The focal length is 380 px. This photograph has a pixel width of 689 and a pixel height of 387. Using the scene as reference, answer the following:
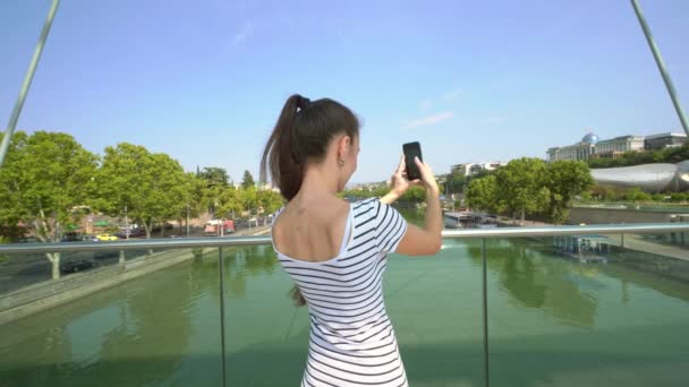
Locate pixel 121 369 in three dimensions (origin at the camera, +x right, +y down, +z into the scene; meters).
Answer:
(-1.17, 0.92, 2.01)

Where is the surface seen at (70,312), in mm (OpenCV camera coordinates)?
(-1488, 650, 2092)

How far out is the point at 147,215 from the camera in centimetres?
2625

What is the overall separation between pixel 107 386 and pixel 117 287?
500 millimetres

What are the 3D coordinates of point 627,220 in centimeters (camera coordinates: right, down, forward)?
(2202, 207, 2997)

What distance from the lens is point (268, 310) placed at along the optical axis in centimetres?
213

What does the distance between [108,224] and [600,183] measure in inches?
2722

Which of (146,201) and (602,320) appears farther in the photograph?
(146,201)

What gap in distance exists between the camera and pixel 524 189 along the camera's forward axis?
38.1m

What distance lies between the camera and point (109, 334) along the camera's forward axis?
79.7 inches

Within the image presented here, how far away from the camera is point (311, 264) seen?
2.55 ft

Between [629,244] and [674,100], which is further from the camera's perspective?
[674,100]

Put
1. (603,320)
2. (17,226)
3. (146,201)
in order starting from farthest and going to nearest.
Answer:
(146,201) > (17,226) > (603,320)

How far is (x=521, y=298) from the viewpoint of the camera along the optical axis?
2.12 m

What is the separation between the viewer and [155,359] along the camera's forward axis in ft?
6.78

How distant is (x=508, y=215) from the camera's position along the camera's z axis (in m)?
48.2

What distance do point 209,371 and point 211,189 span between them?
41580 mm

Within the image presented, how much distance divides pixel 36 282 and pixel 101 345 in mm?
554

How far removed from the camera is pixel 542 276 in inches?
84.2

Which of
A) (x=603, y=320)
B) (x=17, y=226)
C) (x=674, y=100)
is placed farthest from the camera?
(x=17, y=226)

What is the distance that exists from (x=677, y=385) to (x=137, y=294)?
9.36ft

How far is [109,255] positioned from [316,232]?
1.83 metres

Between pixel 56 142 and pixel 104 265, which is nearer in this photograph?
pixel 104 265
